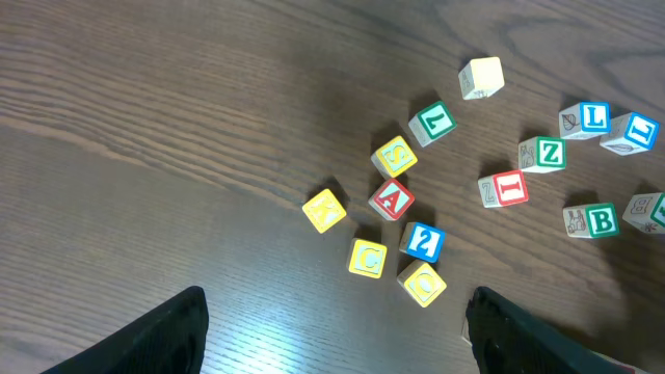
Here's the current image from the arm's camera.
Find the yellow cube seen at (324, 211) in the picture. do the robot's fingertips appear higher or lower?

Lower.

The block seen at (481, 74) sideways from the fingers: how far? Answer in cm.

Right: 14.3 cm.

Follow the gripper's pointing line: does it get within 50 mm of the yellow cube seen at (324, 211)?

No.

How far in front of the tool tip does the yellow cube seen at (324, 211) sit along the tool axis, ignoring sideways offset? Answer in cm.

19.4 cm.

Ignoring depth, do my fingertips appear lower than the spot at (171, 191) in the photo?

Yes.

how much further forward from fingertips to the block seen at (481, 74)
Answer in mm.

271 mm.

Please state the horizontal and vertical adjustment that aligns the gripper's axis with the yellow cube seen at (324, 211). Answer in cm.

Left: 0.9 cm, down: 8.2 cm.

